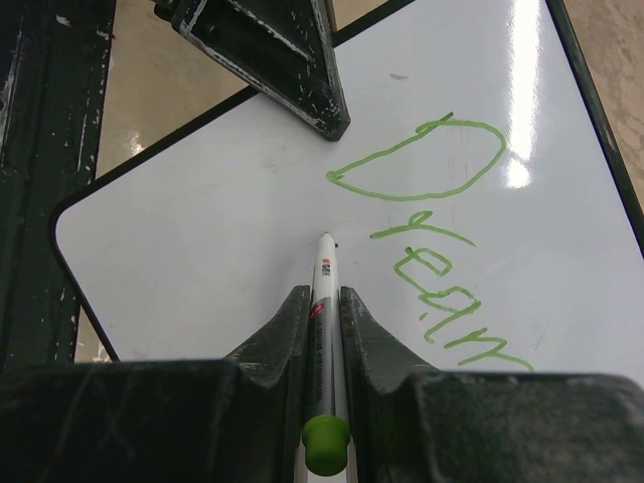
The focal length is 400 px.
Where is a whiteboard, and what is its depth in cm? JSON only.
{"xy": [466, 196], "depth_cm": 17.5}
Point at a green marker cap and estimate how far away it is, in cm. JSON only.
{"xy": [325, 433], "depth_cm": 8.0}
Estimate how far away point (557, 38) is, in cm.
15.9
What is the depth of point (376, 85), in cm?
17.5
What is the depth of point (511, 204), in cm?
17.2
